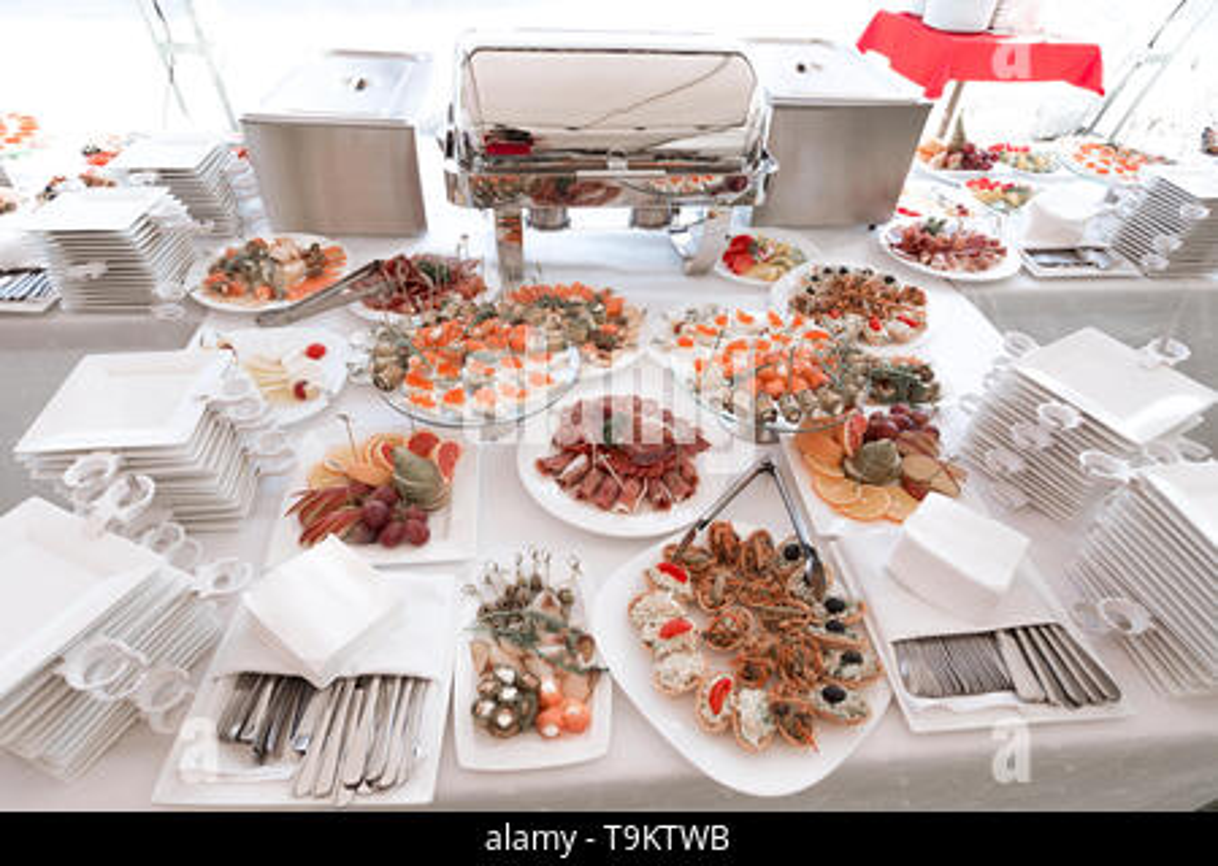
Q: The cutlery set at pixel (1005, 667) and the chafing dish lid at pixel (607, 93): which is further from the camera? Answer in JSON.
A: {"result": "chafing dish lid"}
Q: Give an estimate of the overall length of the chafing dish lid at pixel (607, 93). [m] Answer in JSON.
A: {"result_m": 0.53}
Q: How long is the cutlery set at pixel (1005, 667) in reality? [m] Answer in JSON.
A: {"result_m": 0.27}
Q: I want to know how far the stainless steel chafing dish is from the camera. [m] Answer in JSON.
A: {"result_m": 1.38}
Q: What's the span of the stainless steel chafing dish along its longest direction? [m] Answer in JSON.
A: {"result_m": 0.56}
